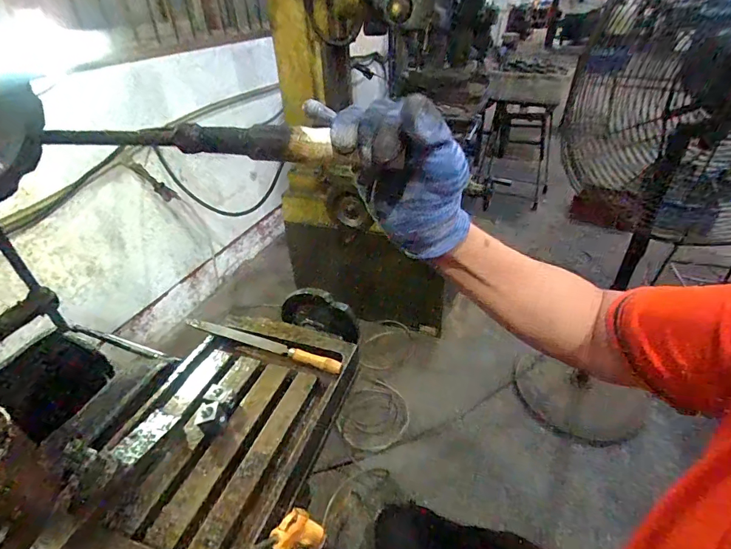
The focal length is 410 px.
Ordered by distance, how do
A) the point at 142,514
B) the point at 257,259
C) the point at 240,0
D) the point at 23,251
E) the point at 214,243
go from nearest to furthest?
the point at 142,514
the point at 23,251
the point at 240,0
the point at 214,243
the point at 257,259

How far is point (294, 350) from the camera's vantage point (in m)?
0.604

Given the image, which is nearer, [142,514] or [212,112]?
[142,514]

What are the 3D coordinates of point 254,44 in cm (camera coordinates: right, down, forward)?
(-51.7, -107.3, 190.4)

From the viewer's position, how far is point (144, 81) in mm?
1719

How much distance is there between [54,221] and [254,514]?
1413 mm

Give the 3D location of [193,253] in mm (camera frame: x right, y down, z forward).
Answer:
(-856, -105, 2036)

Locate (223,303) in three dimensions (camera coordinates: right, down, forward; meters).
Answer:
(-0.829, 0.168, 2.375)

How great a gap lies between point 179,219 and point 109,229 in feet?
1.127

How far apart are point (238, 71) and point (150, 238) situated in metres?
0.882

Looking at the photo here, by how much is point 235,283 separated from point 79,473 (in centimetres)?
210.1

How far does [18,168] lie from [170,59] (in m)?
1.798

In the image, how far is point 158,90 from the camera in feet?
5.795

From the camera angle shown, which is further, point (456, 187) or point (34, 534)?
point (34, 534)

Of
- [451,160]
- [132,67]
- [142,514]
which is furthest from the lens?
[132,67]

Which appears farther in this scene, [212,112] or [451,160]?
[212,112]

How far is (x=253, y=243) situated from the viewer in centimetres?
253.2

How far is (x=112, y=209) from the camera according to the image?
1607mm

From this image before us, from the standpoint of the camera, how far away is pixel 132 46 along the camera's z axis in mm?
1686

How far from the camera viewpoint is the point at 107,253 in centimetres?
161.9

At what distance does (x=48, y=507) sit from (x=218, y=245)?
6.446 feet

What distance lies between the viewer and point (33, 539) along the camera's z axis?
37.6cm

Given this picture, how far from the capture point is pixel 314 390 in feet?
1.891
